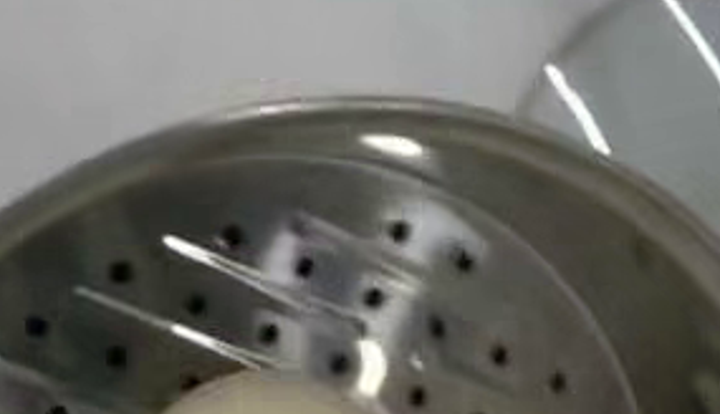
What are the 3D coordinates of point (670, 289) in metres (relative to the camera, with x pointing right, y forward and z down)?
(0.090, 0.261, 0.025)

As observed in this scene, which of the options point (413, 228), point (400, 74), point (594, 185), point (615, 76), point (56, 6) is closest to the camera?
point (594, 185)

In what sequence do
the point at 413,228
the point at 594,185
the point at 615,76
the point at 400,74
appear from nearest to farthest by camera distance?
the point at 594,185 → the point at 413,228 → the point at 400,74 → the point at 615,76

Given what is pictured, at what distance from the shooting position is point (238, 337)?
9.83 inches

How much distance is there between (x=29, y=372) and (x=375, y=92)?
0.253 metres

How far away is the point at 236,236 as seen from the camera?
0.818ft

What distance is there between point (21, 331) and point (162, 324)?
0.135 ft

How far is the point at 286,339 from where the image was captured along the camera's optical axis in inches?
10.07

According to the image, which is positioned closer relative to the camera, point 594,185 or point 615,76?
point 594,185

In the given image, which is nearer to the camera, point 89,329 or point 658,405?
point 89,329

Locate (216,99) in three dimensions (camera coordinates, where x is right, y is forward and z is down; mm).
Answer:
(-70, 400, -51)

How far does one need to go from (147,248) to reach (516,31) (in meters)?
0.284

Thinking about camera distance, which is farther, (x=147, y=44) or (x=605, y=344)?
(x=147, y=44)

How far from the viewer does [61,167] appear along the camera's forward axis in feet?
1.214

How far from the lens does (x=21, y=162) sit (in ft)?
1.191

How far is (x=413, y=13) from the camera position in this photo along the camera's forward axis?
441 millimetres

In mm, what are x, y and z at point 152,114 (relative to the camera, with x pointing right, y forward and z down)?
(-98, 387, -43)

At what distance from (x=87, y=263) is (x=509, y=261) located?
137mm

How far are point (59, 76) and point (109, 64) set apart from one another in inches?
0.94

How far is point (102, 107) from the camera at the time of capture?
379 mm

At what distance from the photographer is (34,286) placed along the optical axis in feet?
0.732

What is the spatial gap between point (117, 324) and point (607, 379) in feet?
0.554

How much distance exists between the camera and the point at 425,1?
1.457ft
